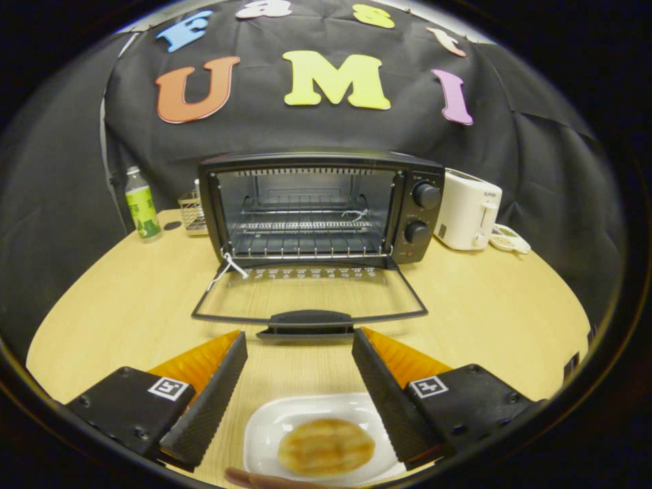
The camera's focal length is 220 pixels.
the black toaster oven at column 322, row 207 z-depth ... 47.3 centimetres
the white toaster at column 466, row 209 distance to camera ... 34.6 centimetres
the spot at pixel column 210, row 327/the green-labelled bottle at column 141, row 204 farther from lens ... the green-labelled bottle at column 141, row 204
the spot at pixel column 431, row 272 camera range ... 34.0 centimetres
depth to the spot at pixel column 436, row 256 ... 38.6 centimetres
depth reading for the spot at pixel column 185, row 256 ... 36.1 centimetres
